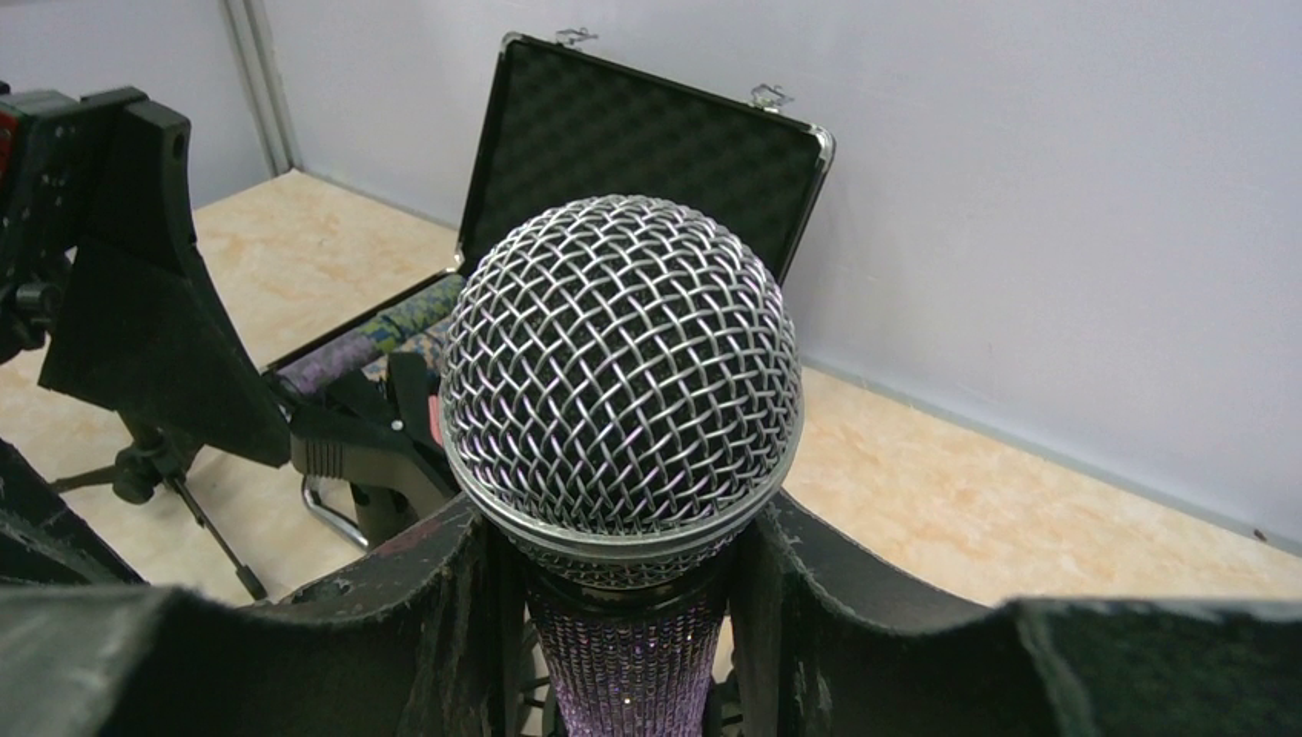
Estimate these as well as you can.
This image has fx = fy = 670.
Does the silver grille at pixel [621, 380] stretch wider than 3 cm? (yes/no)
yes
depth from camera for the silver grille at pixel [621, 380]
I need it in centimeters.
roughly 7.9 cm
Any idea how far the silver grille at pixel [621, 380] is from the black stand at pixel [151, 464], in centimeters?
roughly 46.9 cm
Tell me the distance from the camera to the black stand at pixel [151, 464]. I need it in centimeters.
roughly 42.0 cm
